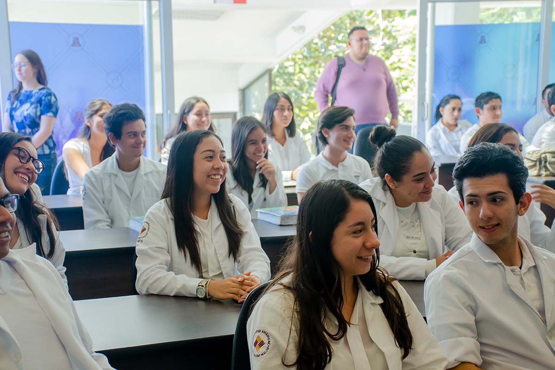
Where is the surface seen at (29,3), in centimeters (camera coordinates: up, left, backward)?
(164, 224, -511)

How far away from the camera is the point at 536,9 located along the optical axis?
6.34m

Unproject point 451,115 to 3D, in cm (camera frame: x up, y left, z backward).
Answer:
(76, -188, -613)

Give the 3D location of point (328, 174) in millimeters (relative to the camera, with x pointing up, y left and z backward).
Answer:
(73, -360, -3982)

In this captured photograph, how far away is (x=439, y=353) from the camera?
57.1 inches

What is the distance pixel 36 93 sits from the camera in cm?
497

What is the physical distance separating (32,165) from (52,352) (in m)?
1.17

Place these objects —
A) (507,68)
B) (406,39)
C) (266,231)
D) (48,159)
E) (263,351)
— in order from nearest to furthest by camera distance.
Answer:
(263,351)
(266,231)
(48,159)
(507,68)
(406,39)

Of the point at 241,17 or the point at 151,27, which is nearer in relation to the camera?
the point at 151,27

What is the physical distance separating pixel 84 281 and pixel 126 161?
1.17 metres

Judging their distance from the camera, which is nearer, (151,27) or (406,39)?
(151,27)

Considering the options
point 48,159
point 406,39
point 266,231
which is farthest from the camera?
point 406,39

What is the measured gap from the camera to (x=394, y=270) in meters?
2.27

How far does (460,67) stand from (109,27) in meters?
3.76

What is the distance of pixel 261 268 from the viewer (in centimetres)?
226

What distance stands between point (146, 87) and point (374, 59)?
7.70 ft

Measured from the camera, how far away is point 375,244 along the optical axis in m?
1.42

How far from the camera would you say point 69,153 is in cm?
441

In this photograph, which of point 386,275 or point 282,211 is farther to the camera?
point 282,211

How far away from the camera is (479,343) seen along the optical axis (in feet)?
5.30

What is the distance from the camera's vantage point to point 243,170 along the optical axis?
3797mm

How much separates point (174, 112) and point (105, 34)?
970 mm

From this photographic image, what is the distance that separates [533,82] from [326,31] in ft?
18.7
